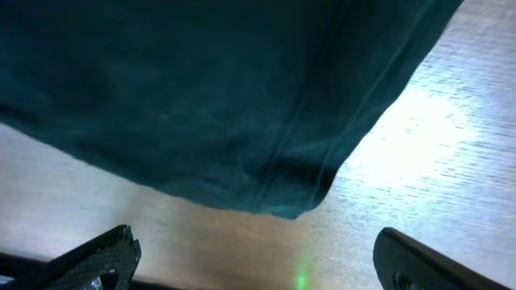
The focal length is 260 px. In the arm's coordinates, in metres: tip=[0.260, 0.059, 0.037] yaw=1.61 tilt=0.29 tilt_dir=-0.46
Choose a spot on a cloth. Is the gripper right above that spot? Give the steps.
Cloth: pixel (218, 97)
Spot straight below the gripper: (269, 155)
Offset right in the image ≈ -0.024 m
Offset up in the image ≈ 0.029 m
Image right, in the arm's axes = (cos(yaw), sin(yaw)) = (cos(1.61), sin(1.61)) = (-0.039, 0.999)
Image up, in the arm's axes = (-sin(yaw), cos(yaw)) = (-0.999, -0.039)
Move = offset right * image right + offset up * image up = -0.024 * (-0.039, 0.999) + 0.029 * (-0.999, -0.039) = (-0.028, -0.025) m
New position = tip + move = (0.260, 0.059) + (-0.028, -0.025) = (0.232, 0.034) m
Length of the move = sqrt((-0.028)^2 + (-0.025)^2) = 0.038 m
Lined up (within 0.02 m)? 0.038 >= 0.02, so no
